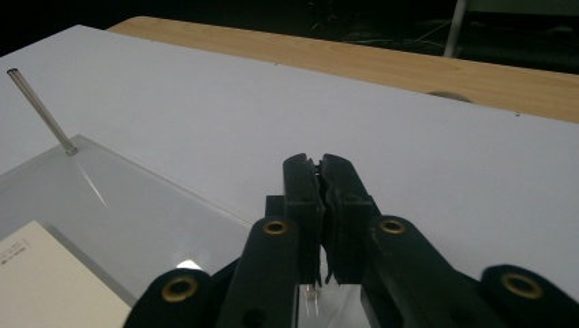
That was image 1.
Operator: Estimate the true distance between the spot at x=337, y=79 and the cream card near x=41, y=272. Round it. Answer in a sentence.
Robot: From the spot at x=337, y=79 to the cream card near x=41, y=272 it is 0.24 m.
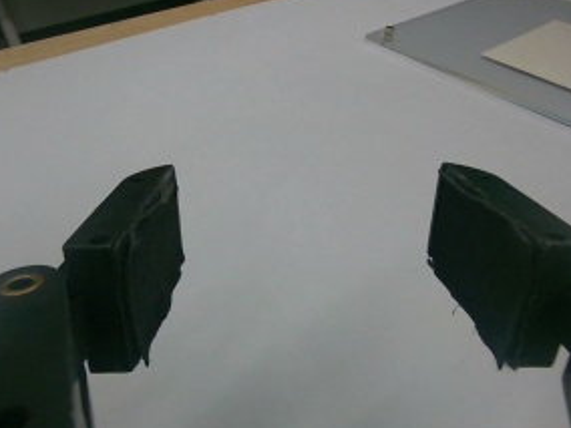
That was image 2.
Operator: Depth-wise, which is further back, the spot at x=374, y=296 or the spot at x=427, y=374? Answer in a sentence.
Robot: Of the spot at x=374, y=296 and the spot at x=427, y=374, the one sitting further away is the spot at x=374, y=296.
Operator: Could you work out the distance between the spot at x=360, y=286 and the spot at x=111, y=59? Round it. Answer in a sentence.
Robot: The estimated distance from the spot at x=111, y=59 to the spot at x=360, y=286 is 0.30 m.
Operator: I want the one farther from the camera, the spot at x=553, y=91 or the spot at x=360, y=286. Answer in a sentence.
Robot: Comparing the spot at x=553, y=91 with the spot at x=360, y=286, the object at greater depth is the spot at x=553, y=91.
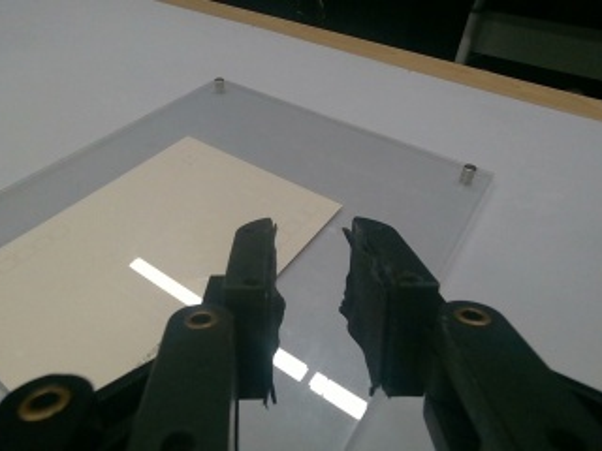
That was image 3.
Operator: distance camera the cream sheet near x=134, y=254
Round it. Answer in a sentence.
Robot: Seen from the camera, the cream sheet near x=134, y=254 lies at a depth of 0.22 m.
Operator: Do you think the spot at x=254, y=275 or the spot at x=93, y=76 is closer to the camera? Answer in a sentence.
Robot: Looking at the spot at x=254, y=275 and the spot at x=93, y=76, the camera sits closer to the spot at x=254, y=275.
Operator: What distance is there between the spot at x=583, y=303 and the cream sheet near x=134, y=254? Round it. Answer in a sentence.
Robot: Between the spot at x=583, y=303 and the cream sheet near x=134, y=254, the distance is 0.24 m.
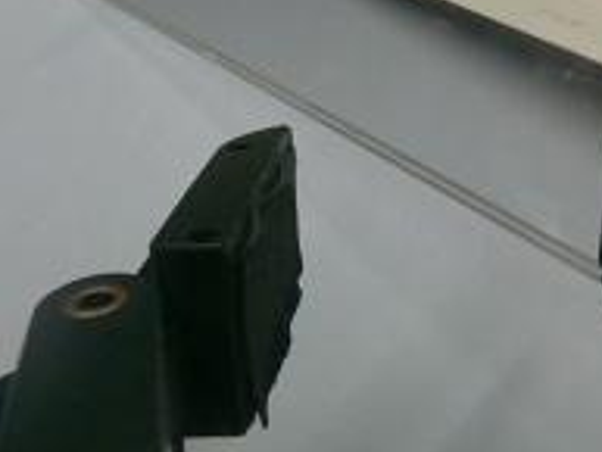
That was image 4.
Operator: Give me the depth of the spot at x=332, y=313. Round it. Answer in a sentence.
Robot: From where the picture was taken, the spot at x=332, y=313 is about 0.17 m away.
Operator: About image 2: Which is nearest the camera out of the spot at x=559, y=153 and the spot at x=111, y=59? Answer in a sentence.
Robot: Of the spot at x=559, y=153 and the spot at x=111, y=59, the lower depth value goes to the spot at x=559, y=153.
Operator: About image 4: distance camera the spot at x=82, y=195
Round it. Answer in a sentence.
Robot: The distance between the lens and the spot at x=82, y=195 is 0.20 m.
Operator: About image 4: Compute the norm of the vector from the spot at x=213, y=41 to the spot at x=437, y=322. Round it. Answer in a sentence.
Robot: The direct distance between the spot at x=213, y=41 and the spot at x=437, y=322 works out to 0.13 m.
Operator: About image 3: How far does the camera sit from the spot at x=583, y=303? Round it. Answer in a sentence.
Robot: The spot at x=583, y=303 has a depth from the camera of 0.22 m.
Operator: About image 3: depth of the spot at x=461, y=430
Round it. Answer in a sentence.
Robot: Looking through the camera, the spot at x=461, y=430 is about 0.06 m away.
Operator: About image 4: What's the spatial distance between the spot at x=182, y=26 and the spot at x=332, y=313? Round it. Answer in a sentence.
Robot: In the real scene, the spot at x=182, y=26 and the spot at x=332, y=313 are separated by 0.13 m, point to point.
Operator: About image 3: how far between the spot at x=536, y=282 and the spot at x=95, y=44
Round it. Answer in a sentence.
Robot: The Euclidean distance from the spot at x=536, y=282 to the spot at x=95, y=44 measures 0.47 m.
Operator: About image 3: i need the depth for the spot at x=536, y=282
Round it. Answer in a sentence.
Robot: The range from the camera to the spot at x=536, y=282 is 0.23 m.
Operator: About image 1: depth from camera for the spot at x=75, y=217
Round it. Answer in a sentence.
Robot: The range from the camera to the spot at x=75, y=217 is 0.19 m.
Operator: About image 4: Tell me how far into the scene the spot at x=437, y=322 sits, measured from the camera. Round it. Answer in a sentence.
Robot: The spot at x=437, y=322 lies at roughly 0.16 m from the camera.
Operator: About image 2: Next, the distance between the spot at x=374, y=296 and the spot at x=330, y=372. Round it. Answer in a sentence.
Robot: The direct distance between the spot at x=374, y=296 and the spot at x=330, y=372 works out to 0.04 m.
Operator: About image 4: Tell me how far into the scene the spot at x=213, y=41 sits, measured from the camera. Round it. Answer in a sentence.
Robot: The camera sees the spot at x=213, y=41 at a depth of 0.24 m.
